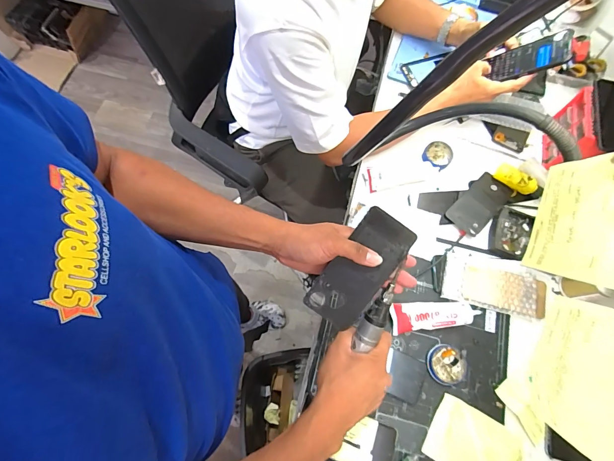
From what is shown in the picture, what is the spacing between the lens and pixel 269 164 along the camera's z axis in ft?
2.96

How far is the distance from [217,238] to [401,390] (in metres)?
0.41

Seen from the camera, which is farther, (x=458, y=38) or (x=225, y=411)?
(x=458, y=38)

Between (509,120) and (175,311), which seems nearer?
(175,311)

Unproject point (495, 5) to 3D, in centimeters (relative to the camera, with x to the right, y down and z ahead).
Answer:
(49.9, -59.6, 84.3)

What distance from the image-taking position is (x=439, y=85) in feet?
0.78

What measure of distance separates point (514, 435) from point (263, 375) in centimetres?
79.5

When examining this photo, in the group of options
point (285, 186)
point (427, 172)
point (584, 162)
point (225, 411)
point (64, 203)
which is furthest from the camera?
point (285, 186)

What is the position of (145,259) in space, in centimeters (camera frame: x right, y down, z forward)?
(-11.5, 2.0, 22.6)

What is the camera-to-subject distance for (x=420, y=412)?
53.8 cm

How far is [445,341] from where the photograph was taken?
57.5 cm

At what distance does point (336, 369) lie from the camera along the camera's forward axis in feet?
1.28

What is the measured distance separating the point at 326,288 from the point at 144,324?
0.814 feet

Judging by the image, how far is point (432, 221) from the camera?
2.126ft

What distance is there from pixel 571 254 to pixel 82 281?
36.2 centimetres

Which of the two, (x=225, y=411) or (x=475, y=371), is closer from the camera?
(x=225, y=411)

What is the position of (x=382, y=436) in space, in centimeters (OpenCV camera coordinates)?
(12.1, 33.2, 51.3)

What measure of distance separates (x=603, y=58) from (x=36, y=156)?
3.410 feet

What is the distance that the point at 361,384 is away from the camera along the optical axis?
381mm

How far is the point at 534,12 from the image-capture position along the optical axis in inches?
7.24

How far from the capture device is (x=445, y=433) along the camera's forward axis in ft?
1.74

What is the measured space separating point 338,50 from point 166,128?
4.160ft

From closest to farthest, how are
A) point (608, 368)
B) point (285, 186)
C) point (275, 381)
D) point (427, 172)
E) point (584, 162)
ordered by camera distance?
1. point (608, 368)
2. point (584, 162)
3. point (427, 172)
4. point (285, 186)
5. point (275, 381)
